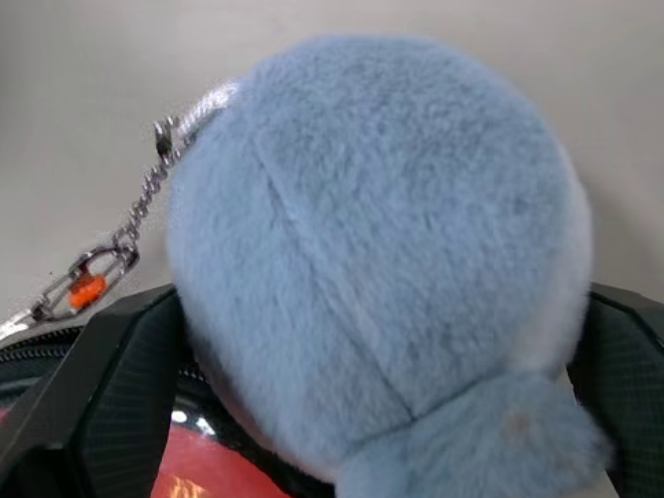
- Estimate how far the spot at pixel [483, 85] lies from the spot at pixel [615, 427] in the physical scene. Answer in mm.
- I'd say 53 millimetres.
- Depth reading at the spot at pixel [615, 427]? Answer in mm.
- Depth: 78 millimetres.
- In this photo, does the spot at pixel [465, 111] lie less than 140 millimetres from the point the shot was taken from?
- yes
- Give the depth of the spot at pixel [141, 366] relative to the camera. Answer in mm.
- 74 millimetres from the camera.
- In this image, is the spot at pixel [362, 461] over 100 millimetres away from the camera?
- no
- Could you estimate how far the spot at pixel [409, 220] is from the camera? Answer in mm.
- Looks like 72 millimetres.
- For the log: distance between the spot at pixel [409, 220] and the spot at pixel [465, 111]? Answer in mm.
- Looks like 19 millimetres.
